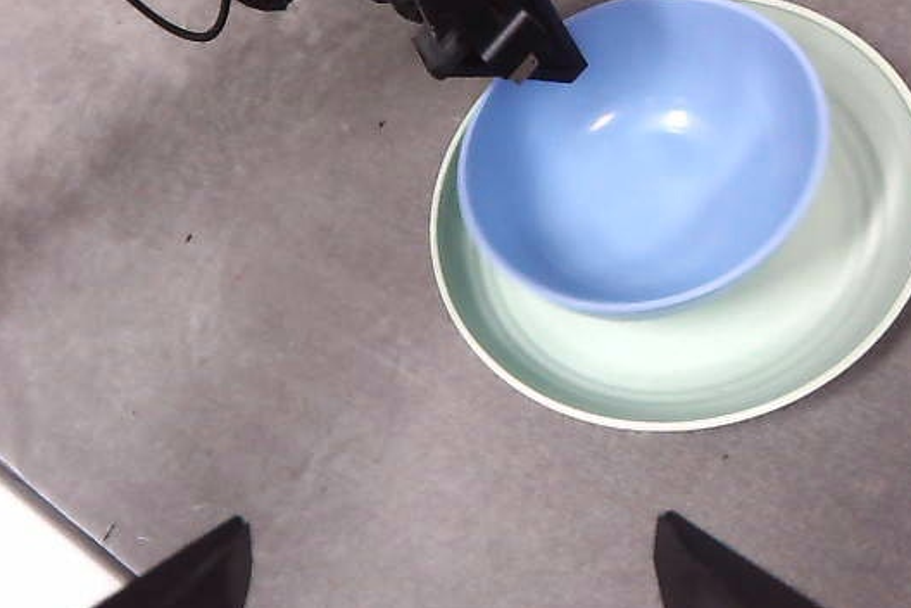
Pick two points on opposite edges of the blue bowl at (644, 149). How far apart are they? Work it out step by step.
Real size ≈ 13.5 cm
Edge pixels: (507, 271), (790, 38)
Apparent size = √((790 - 507)² + (271 - 38)²) = 367 px
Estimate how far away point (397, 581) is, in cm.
33.0
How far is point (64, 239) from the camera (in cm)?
45.3
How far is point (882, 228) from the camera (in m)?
0.308
